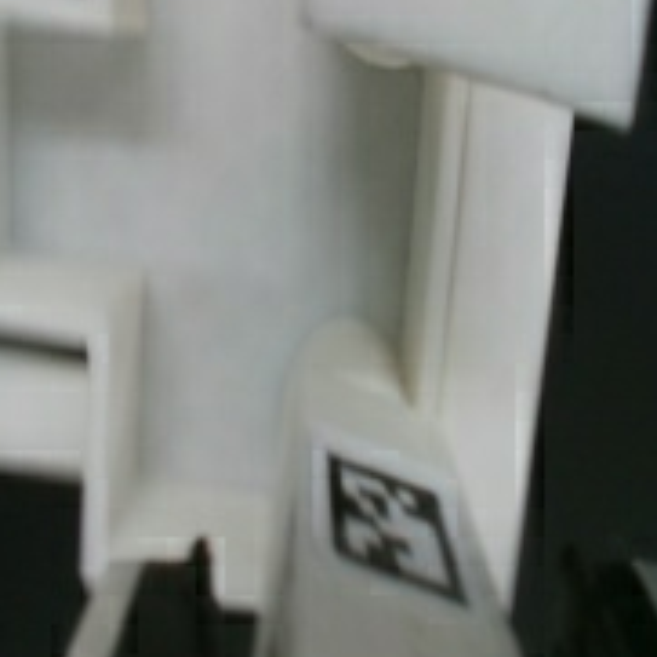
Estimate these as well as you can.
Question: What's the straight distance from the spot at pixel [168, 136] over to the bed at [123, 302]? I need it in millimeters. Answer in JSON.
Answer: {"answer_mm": null}

Question: Please verify whether the lens is less than 90 mm from the slotted white panel at [81, 226]. Answer in JSON.
Answer: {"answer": false}

